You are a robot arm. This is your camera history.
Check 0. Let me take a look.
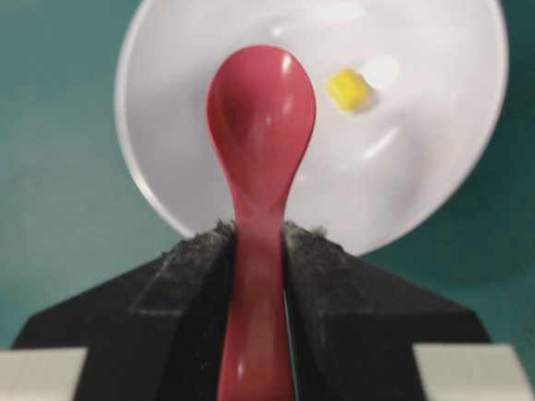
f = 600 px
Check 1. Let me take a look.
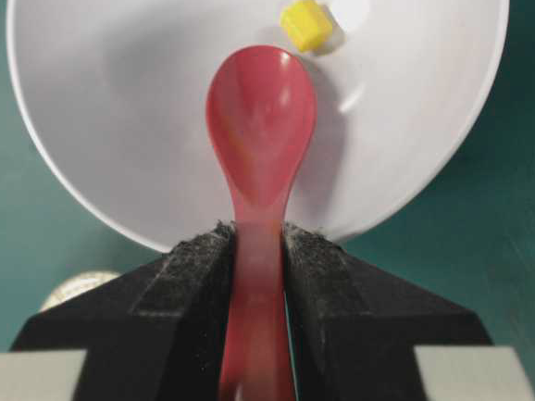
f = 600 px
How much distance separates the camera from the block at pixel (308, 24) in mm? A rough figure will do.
Approximately 205 millimetres
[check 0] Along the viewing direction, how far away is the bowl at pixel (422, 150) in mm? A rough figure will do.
Approximately 243 millimetres
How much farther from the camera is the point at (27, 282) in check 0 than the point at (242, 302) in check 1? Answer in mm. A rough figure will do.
174 millimetres
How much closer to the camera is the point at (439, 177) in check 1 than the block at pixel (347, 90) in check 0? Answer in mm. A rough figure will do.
39 millimetres
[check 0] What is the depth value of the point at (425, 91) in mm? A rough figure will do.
Approximately 256 millimetres
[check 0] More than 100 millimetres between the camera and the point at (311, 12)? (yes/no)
Yes
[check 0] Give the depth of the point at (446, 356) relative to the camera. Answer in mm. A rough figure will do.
Approximately 78 millimetres
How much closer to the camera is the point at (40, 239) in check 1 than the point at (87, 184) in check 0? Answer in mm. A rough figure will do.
57 millimetres
